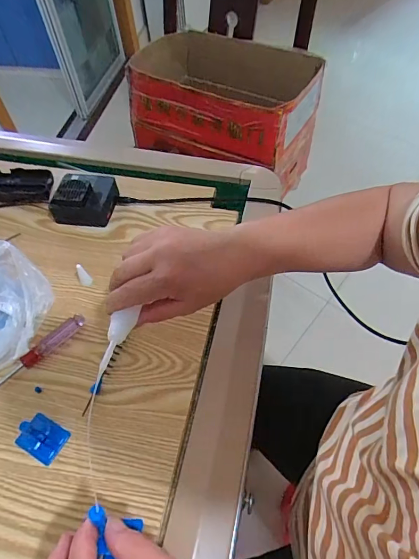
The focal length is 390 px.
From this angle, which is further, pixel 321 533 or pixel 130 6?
pixel 130 6

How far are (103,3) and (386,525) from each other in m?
2.450

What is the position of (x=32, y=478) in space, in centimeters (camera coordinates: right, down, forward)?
(-16.7, 18.8, 38.1)

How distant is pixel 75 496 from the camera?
1.212ft

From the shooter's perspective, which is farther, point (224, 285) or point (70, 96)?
point (70, 96)

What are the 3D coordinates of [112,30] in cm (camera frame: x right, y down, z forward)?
(-54.1, -138.6, 216.7)

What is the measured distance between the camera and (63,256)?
53.3 centimetres

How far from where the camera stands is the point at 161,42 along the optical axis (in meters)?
0.997

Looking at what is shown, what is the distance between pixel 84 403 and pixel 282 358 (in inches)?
36.63

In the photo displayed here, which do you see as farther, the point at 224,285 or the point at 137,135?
the point at 137,135

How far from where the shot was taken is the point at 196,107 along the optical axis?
2.767 feet

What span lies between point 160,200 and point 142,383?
272 millimetres

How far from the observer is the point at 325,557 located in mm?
327

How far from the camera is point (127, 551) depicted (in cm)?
25.1

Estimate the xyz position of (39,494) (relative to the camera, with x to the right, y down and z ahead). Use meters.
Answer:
(-0.158, 0.199, 0.373)

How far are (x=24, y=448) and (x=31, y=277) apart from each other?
0.639 feet

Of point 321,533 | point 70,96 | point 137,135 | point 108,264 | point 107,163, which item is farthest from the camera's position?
point 70,96

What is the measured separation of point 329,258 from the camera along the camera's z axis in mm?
394

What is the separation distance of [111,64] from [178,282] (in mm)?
2266

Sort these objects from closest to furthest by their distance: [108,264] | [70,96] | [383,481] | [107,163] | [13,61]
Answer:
1. [383,481]
2. [108,264]
3. [107,163]
4. [70,96]
5. [13,61]

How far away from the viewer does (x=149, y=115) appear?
3.072ft

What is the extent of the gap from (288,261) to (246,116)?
0.529m

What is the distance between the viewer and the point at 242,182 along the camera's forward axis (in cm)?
62.2
